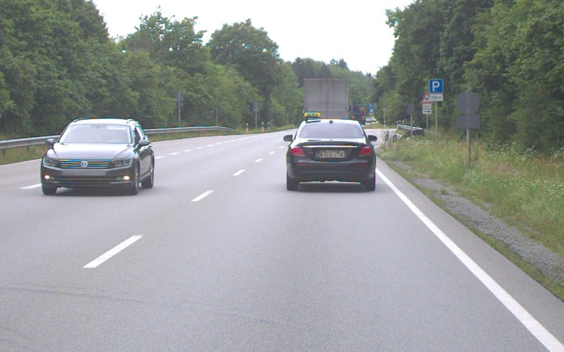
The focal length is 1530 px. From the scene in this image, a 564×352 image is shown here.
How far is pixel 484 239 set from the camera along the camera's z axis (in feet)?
62.0

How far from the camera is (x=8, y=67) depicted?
6420cm

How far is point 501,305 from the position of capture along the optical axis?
12.3 meters

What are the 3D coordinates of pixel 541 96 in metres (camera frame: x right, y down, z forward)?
(9.88, -3.00, 57.99)

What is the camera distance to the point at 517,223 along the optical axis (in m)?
22.7

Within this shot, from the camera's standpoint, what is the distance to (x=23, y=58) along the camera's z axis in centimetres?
7210

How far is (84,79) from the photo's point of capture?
78.3 metres

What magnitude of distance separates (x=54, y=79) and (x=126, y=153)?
157ft

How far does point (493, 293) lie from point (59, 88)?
2586 inches

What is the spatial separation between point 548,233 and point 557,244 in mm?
1362

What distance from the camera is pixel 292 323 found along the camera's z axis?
1117 centimetres

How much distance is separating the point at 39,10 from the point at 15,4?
1.88 m

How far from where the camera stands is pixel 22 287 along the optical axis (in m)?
13.5

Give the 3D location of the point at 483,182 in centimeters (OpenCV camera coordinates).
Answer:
(443, 14, 3347)

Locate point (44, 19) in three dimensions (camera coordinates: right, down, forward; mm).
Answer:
(-12243, -8010, 79173)

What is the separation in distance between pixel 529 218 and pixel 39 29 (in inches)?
2276

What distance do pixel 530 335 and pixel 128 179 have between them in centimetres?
2023

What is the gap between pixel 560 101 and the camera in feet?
186
